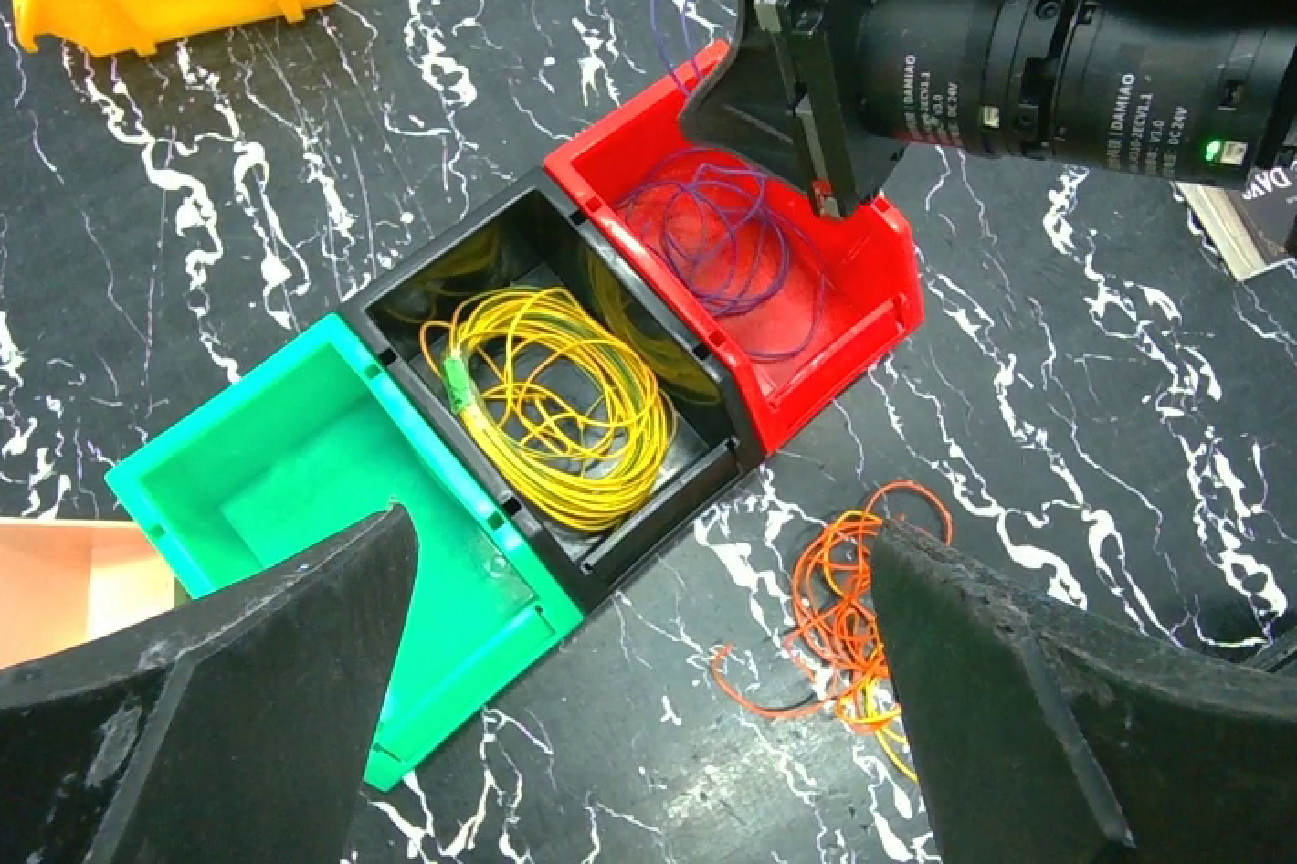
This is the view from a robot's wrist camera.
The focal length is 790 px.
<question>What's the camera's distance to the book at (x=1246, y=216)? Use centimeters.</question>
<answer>It's roughly 47.3 cm from the lens.</answer>
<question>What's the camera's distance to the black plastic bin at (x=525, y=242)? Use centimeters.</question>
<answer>It's roughly 41.7 cm from the lens.</answer>
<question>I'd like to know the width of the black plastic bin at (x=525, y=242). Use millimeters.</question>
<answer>About 116 mm.</answer>
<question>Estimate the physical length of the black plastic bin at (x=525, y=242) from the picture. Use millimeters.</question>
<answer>Approximately 182 mm.</answer>
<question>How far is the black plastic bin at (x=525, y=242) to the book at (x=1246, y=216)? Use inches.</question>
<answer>17.0 in</answer>
